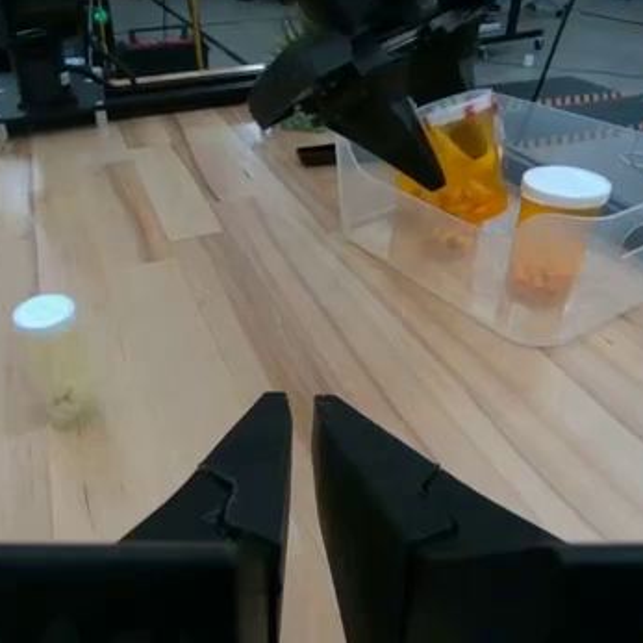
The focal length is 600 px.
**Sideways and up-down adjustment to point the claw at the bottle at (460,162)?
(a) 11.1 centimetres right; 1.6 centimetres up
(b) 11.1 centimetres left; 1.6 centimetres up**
(a) 11.1 centimetres right; 1.6 centimetres up

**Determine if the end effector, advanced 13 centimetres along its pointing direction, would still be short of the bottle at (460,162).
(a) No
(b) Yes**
(b) Yes

